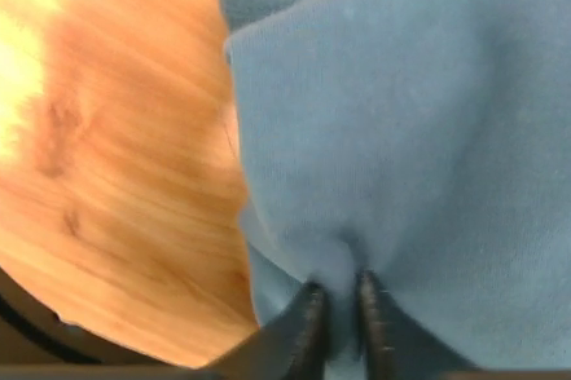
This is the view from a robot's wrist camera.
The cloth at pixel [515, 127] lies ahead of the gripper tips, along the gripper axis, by 0.037 m.
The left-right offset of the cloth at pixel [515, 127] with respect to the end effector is 0.051 m right.
